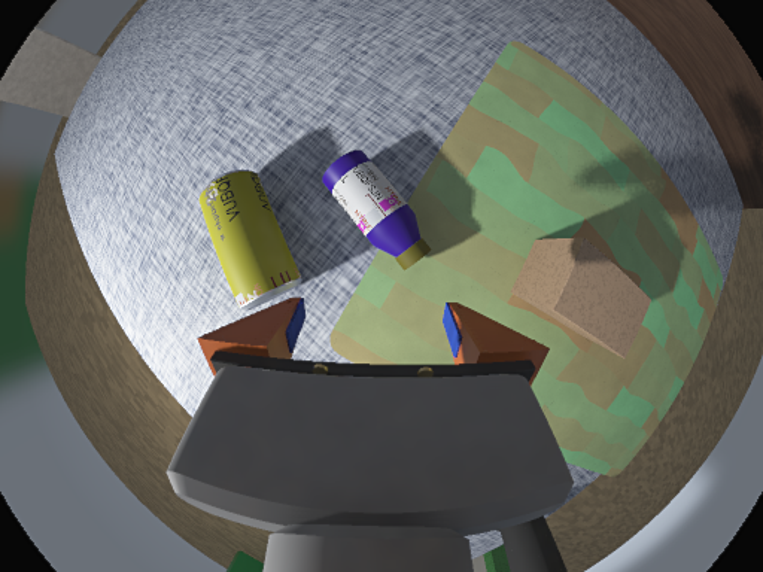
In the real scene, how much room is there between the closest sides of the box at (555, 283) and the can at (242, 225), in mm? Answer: 201
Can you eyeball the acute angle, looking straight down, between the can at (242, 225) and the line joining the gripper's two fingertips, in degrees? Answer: 63
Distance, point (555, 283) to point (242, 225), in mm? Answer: 254
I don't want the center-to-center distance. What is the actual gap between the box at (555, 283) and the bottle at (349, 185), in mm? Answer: 94
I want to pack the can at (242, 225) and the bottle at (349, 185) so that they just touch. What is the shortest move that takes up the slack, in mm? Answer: 55
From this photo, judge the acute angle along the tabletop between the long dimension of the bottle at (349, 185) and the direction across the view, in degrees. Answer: 52
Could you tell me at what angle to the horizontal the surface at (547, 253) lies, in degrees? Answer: 90
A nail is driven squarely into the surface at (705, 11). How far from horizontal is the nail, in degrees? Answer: 0
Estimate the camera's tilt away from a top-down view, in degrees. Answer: 9
